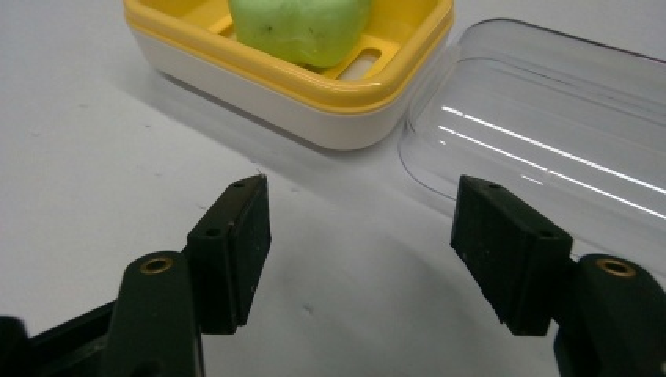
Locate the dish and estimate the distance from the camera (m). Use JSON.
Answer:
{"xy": [258, 87], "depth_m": 0.127}

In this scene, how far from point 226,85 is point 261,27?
0.027 m

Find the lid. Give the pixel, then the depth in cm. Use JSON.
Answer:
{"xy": [550, 134], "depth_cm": 14.9}

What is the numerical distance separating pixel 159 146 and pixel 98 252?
0.049 m

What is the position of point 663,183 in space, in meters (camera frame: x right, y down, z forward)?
(0.132, -0.002, 0.135)

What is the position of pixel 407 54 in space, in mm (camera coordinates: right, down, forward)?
(27, -49, 123)

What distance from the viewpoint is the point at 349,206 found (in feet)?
0.422

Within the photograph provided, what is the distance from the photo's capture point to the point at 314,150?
5.66 inches

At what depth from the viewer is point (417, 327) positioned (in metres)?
0.105

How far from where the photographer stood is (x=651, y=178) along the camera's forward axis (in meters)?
0.136

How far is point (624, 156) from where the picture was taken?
142 millimetres

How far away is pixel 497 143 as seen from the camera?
14.6 centimetres

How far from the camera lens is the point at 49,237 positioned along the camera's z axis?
121mm

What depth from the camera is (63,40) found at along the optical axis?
18.9cm

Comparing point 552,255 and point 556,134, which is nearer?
point 552,255

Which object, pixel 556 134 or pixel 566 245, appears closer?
pixel 566 245

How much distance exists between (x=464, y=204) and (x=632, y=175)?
97 mm

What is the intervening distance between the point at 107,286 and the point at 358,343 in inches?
3.29

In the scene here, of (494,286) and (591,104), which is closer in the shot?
(494,286)

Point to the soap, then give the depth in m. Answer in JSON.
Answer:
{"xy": [302, 27], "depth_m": 0.133}
